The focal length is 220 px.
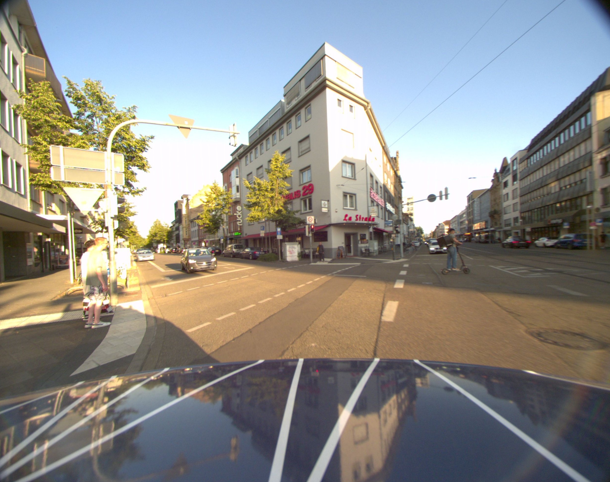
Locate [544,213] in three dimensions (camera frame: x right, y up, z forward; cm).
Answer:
(4087, 470, 3919)

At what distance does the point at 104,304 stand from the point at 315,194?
766 inches

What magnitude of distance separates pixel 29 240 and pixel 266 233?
57.4ft

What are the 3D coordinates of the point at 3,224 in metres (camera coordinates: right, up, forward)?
(-12.18, 0.65, 8.82)

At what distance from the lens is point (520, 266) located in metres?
11.6

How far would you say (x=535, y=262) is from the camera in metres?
13.5

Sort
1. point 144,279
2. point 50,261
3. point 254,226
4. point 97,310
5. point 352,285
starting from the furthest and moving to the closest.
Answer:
point 254,226
point 50,261
point 144,279
point 352,285
point 97,310

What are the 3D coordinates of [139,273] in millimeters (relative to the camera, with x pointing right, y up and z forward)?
(-11620, -2254, 15359)

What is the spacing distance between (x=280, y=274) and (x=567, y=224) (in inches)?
1539

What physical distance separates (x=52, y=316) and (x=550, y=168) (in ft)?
187

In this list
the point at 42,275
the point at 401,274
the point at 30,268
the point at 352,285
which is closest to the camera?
the point at 352,285

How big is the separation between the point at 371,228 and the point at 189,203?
62.6m

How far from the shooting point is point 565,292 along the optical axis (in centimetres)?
592

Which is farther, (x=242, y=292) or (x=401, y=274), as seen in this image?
(x=401, y=274)

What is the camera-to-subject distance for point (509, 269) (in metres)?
10.5

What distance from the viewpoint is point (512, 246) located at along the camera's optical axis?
3031cm

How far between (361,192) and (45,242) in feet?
87.9

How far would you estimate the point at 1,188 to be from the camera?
1104 centimetres

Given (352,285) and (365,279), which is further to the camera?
(365,279)

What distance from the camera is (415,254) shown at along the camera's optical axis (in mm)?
27015

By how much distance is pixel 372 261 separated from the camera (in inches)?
709

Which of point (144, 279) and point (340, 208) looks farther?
point (340, 208)

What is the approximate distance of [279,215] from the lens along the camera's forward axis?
21203 millimetres
